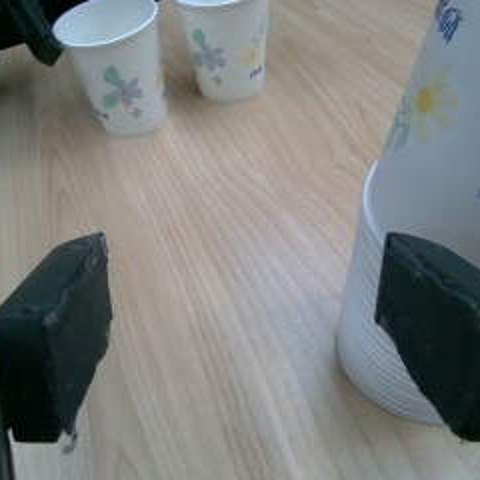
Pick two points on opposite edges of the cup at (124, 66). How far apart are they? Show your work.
Actual span ≈ 5.7 cm
Edges: (77, 71), (160, 63)
Span in pixels = √((160 - 77)² + (71 - 63)²) = 83 px
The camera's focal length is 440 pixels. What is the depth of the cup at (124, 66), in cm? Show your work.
Depth = focal length × actual span / span in pixels = 440 × 5.7 / 83 = 30.2 cm
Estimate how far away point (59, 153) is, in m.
0.337
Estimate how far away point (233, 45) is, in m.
0.303
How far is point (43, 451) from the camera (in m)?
0.197
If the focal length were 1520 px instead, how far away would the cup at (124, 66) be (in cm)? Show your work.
Depth = focal length × actual span / span in pixels = 1520 × 5.7 / 83 = 104.4 cm
